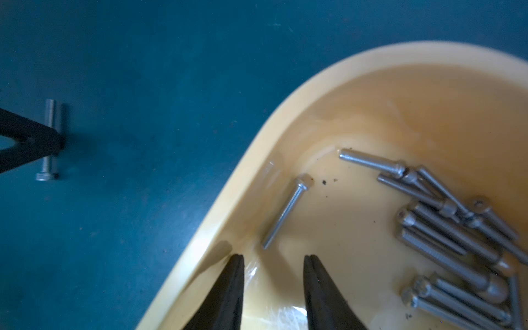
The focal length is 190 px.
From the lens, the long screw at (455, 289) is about 3.8 inches away.
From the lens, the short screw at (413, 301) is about 3.9 inches away.
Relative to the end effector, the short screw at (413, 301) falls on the right.
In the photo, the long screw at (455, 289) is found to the right of the gripper.
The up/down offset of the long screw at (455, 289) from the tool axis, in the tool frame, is 0.4 inches down.
